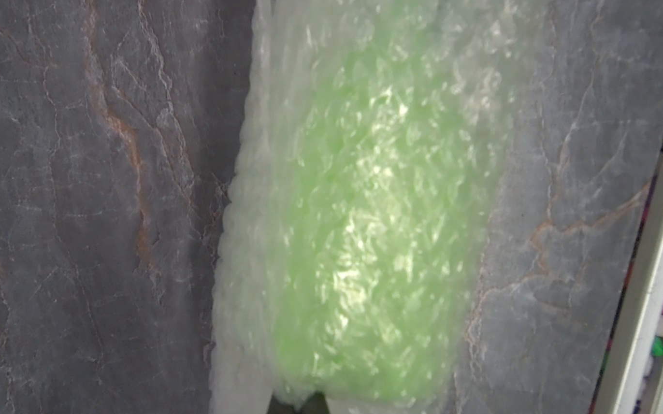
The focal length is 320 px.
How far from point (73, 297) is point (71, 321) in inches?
0.54

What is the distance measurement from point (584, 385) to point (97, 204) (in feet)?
0.893

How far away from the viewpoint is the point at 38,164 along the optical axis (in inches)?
6.54

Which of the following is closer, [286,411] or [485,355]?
[286,411]

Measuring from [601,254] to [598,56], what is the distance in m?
0.088

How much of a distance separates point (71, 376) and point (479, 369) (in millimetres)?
230

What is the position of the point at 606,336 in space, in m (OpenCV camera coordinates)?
(0.134, 0.060, 0.178)

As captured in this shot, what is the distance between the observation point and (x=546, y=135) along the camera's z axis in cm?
17.1

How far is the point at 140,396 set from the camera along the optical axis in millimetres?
175

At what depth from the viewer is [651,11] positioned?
0.556 ft

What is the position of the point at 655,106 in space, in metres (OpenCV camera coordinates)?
(0.147, -0.043, 0.172)

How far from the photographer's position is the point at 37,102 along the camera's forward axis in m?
0.164

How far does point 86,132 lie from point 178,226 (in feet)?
0.234

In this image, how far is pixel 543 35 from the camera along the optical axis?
16.8 cm

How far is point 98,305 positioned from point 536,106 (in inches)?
9.88

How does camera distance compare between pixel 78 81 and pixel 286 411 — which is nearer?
pixel 286 411

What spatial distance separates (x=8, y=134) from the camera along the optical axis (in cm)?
16.5

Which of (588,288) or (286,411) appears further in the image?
(588,288)

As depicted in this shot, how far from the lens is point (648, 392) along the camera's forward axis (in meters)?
0.186

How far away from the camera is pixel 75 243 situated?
0.169 metres

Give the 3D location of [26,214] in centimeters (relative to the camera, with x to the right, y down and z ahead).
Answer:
(-17.7, 0.4, 16.7)
